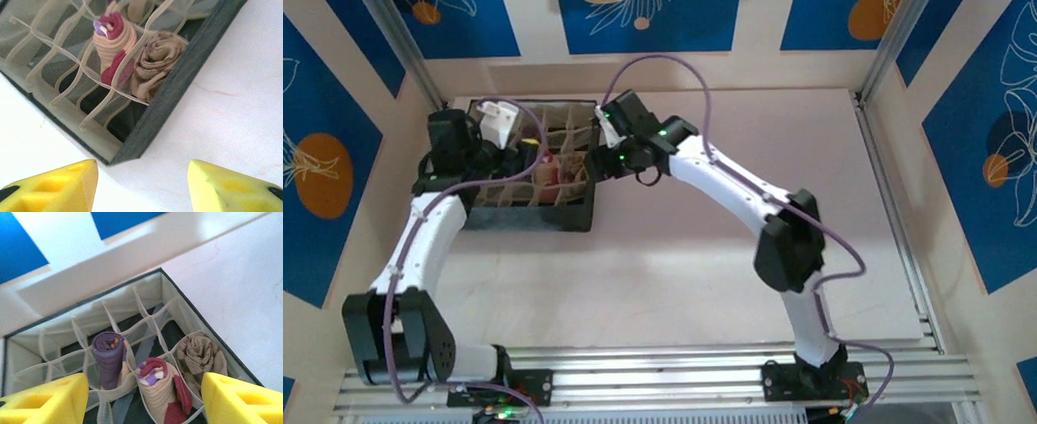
**Question:** The argyle sock at column 201, row 353 — depth, in centimetres?
**Answer:** roughly 23.8 cm

**Question:** which is deeper the purple sock at column 108, row 356 or the red-toed sock at column 160, row 386
**Answer:** the purple sock

**Question:** Tell me how far it is between the purple sock at column 108, row 356 and the red-toed sock at column 160, row 386. Give it in centimetres.
**Answer:** roughly 8.8 cm

**Question:** Determine whether point column 134, row 405 or point column 251, row 392 is closer to the camera.
**Answer:** point column 251, row 392

